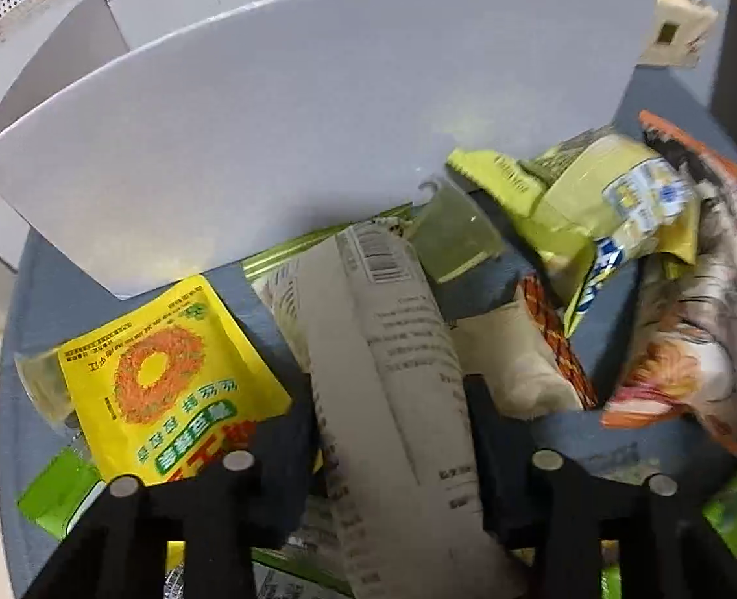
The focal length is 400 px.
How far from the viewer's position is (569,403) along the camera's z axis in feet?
0.440

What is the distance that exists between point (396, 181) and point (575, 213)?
78mm

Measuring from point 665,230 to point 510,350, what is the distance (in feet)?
0.262

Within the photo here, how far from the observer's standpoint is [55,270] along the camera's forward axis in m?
0.200

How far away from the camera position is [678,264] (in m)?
0.125

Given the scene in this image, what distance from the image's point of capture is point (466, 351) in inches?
5.74

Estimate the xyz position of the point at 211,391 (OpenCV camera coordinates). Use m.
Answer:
(-0.057, 0.033, 0.135)

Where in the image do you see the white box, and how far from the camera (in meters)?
[303, 105], 0.119 meters

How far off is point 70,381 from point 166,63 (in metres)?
0.139

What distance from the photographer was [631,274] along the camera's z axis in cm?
16.3

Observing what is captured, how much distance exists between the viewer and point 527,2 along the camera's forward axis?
97mm

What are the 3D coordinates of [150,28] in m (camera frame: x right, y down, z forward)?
(-0.170, -0.200, 0.216)

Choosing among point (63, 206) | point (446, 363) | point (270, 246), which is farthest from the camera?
point (270, 246)

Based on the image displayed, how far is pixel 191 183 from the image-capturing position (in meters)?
0.134

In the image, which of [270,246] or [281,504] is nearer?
[281,504]

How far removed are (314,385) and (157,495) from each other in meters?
0.049

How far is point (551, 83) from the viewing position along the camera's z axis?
0.132 m

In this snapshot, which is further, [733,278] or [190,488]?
[733,278]
